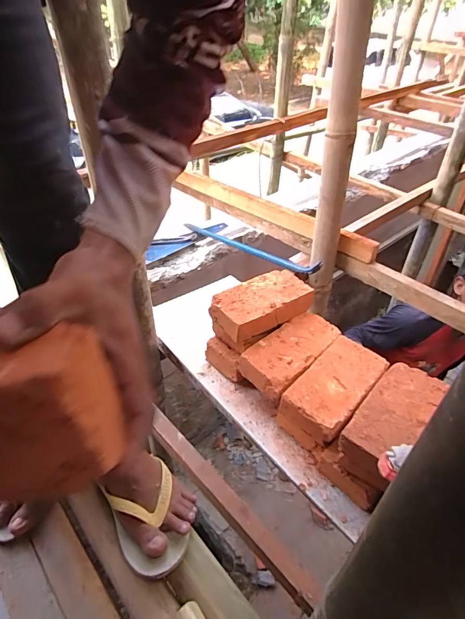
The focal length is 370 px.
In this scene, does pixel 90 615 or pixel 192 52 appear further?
pixel 90 615

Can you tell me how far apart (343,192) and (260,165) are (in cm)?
141.8

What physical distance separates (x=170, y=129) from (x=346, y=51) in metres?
0.785

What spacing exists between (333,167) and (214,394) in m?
0.684

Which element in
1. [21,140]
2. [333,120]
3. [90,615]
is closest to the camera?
[21,140]

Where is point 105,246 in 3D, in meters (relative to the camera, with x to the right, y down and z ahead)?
(-0.089, -0.044, 0.264)

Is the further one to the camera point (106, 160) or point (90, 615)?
point (90, 615)

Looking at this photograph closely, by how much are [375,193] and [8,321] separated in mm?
2005

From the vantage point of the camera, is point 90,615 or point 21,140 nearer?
point 21,140

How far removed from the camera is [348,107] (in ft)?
2.949

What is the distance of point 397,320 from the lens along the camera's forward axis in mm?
1396

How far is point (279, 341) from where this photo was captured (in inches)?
29.14

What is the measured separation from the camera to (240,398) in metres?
0.767

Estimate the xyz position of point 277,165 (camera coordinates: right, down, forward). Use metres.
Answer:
(0.277, -0.889, 2.308)

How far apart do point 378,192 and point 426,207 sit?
26.1 cm

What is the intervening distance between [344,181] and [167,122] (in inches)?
32.90

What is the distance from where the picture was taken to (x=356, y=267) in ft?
3.803

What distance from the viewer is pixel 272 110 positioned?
212.6 centimetres

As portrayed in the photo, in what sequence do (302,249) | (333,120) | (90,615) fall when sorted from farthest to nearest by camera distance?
(302,249)
(333,120)
(90,615)

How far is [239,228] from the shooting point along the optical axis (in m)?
1.676

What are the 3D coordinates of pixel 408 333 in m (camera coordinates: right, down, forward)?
(0.644, 0.087, 1.371)

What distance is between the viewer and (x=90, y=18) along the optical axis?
1.488 ft

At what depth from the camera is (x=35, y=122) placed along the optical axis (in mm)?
381
